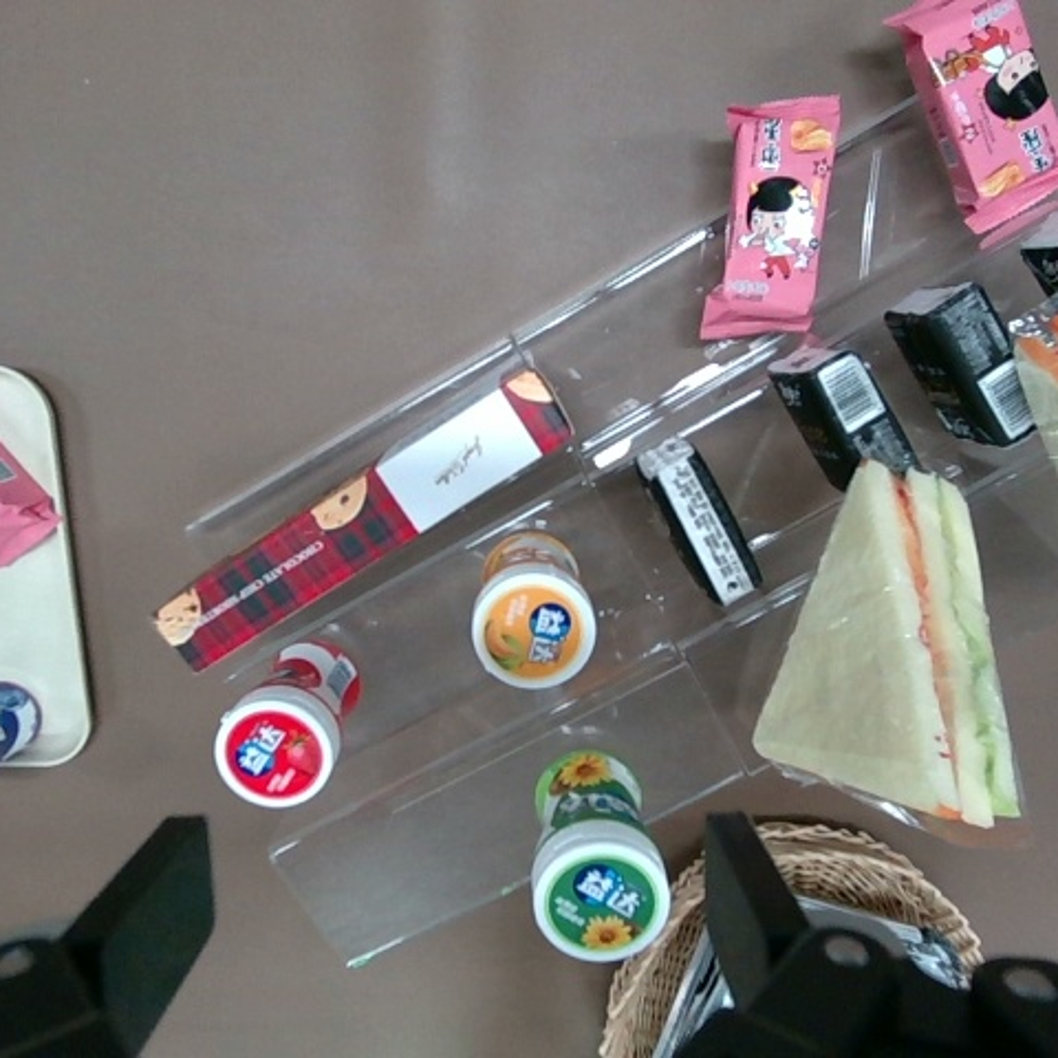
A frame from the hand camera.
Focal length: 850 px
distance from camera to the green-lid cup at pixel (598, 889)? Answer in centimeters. about 33.4cm
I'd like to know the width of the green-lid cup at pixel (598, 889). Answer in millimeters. about 50mm
